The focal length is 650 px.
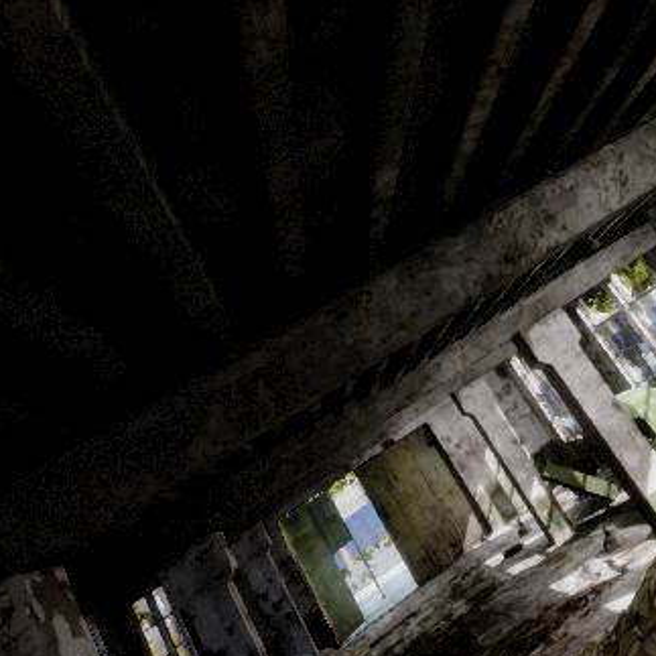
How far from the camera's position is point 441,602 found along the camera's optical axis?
57.3ft

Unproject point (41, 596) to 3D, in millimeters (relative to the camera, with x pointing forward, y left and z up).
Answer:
(3788, 1406, -1297)

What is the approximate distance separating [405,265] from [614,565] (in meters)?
9.68

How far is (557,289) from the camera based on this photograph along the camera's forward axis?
1029cm

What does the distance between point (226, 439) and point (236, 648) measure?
622 cm

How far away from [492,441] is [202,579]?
27.4 feet

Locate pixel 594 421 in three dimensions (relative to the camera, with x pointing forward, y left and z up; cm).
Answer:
(975, -404, -135)

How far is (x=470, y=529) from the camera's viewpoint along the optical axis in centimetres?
2149

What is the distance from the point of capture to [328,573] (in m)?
22.0

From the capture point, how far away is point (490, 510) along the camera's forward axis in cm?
2133

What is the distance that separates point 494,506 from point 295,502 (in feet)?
20.4

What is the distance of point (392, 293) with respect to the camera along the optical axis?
4039 millimetres

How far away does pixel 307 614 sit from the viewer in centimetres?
2078

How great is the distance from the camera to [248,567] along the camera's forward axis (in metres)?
15.1

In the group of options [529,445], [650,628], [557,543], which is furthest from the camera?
[529,445]

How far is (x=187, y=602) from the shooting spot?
933 centimetres

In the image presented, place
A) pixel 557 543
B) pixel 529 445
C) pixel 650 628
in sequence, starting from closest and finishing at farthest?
pixel 650 628 → pixel 557 543 → pixel 529 445

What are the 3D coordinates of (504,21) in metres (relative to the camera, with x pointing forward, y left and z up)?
(2.29, -0.69, 1.18)

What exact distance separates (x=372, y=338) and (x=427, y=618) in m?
14.7

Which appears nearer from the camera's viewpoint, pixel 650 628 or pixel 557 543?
pixel 650 628

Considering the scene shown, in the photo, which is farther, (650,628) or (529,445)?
(529,445)

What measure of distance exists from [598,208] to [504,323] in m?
6.04
